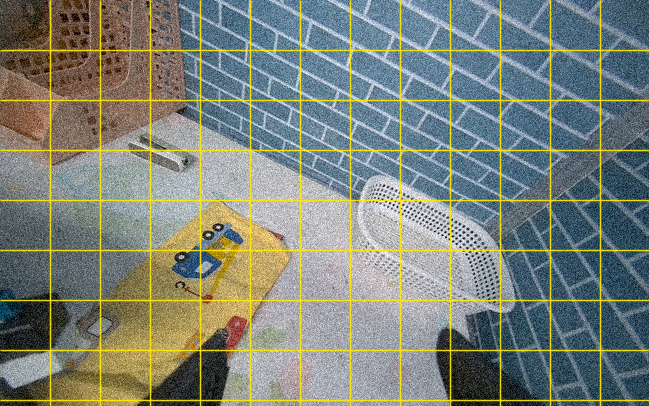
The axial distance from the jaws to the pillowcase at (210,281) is 8.4 in.
